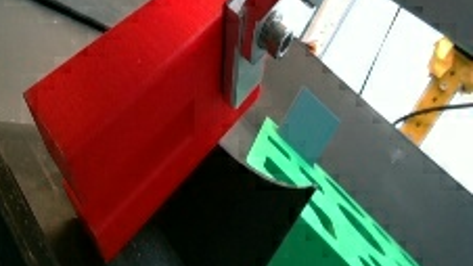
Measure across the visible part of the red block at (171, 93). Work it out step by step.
True size ≈ 6.1 cm
Edges: (121, 24), (211, 147)
Size in pixels = √((211 − 121)² + (147 − 24)²) = 152 px
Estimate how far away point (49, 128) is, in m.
0.09
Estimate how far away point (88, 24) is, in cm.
38.4
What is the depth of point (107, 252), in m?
0.13
